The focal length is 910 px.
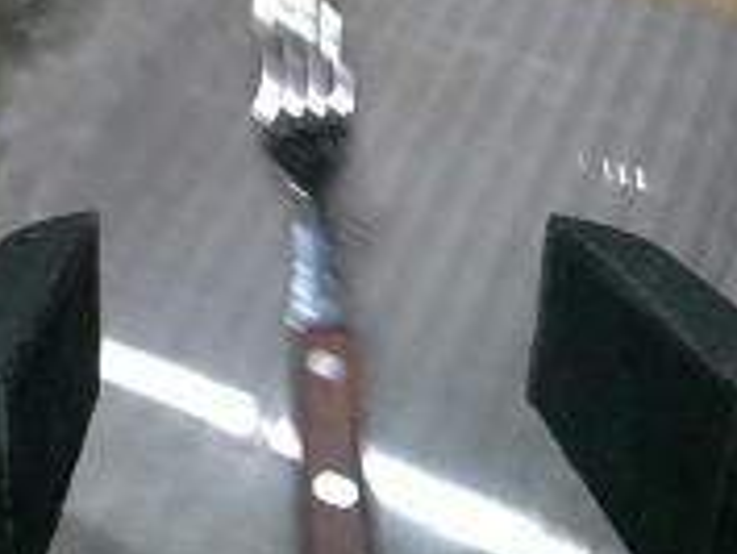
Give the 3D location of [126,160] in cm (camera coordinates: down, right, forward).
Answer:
(-3.0, -6.3, 23.0)

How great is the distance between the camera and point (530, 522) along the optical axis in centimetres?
19.3

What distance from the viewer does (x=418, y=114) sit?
0.24m

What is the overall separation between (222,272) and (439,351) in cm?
5.4

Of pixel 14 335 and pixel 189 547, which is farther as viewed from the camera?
pixel 189 547

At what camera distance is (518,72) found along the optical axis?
25.2 cm

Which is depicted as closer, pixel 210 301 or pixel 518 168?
pixel 210 301

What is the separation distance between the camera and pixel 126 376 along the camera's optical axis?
0.665 feet

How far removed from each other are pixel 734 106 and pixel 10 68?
0.19m

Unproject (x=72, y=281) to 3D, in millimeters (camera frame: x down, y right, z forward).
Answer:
(0, -29, 87)

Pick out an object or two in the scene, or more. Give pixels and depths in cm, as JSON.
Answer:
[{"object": "fork", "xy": [314, 339], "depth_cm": 20.3}]

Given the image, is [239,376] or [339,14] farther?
[339,14]

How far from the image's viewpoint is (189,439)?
0.647ft

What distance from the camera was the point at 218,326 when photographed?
210mm

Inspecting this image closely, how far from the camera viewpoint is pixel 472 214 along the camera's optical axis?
0.23 m

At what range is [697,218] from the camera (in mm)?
230

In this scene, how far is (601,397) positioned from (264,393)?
11.9 centimetres

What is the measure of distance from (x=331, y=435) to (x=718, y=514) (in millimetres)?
120
